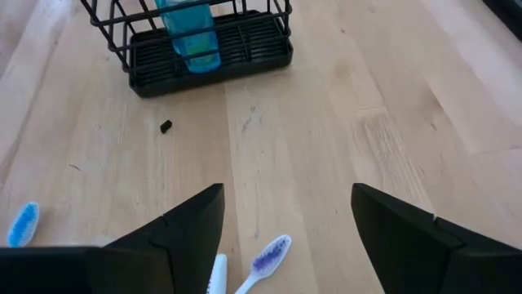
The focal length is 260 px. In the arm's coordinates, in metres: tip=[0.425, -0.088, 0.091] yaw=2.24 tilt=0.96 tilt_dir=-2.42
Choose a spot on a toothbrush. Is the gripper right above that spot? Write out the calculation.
Toothbrush: pixel (267, 261)
Going straight down, the gripper lands at: (285, 239)
Gap right in the image ~ -0.012 m
Gap up in the image ~ -0.013 m
Image right, in the arm's axes = (cos(yaw), sin(yaw)) = (cos(2.24), sin(2.24)) = (-0.620, 0.784)
Image up, in the arm's axes = (-sin(yaw), cos(yaw)) = (-0.784, -0.620)
Move = gap right * image right + gap up * image up = -0.012 * (-0.620, 0.784) + (-0.013) * (-0.784, -0.620) = (0.018, -0.001) m
Goal = tip + move = (0.425, -0.088) + (0.018, -0.001) = (0.443, -0.089) m
Length of the move = sqrt(0.018**2 + (-0.001)**2) = 0.018 m
Lined up (within 0.02 m)? 0.018 < 0.02, so yes
